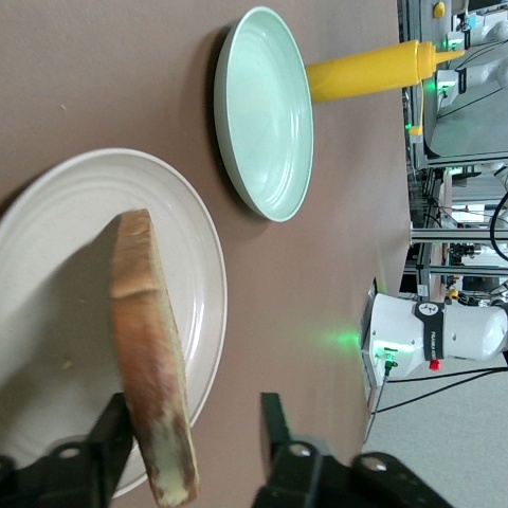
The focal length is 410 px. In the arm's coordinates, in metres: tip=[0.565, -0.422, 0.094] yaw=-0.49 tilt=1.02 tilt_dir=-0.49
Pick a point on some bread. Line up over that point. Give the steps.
Bread: pixel (150, 414)
Where the gripper would land: (47, 371)
Gap right in the picture ≈ -0.035 m (measured in the arm's xy plane; from this camera angle, the point appears right of the landing spot)
Gap up in the picture ≈ 0.017 m (measured in the arm's xy plane; from this camera angle, the point appears below the landing spot)
Picture right, in the arm's axes = (cos(yaw), sin(yaw)) = (cos(-0.49), sin(-0.49)) = (0.882, -0.471)
Picture up, in the arm's axes = (-sin(yaw), cos(yaw)) = (0.471, 0.882)
Move = gap right * picture right + gap up * picture up = -0.035 * (0.882, -0.471) + 0.017 * (0.471, 0.882) = (-0.023, 0.031) m
New position = tip + move = (0.565, -0.422) + (-0.023, 0.031) = (0.542, -0.391) m
Distance to move = sqrt((-0.023)^2 + 0.031^2) = 0.039 m
Already lined up (within 0.02 m)? 0.039 >= 0.02, so no
